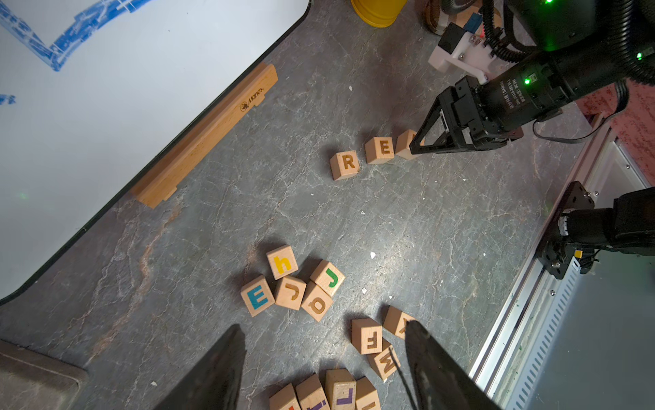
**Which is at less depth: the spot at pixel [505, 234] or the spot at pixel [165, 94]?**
The spot at pixel [165, 94]

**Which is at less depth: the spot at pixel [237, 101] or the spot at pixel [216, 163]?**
The spot at pixel [237, 101]

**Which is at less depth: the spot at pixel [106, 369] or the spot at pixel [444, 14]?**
The spot at pixel [106, 369]

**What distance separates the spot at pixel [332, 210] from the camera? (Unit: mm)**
326 millimetres

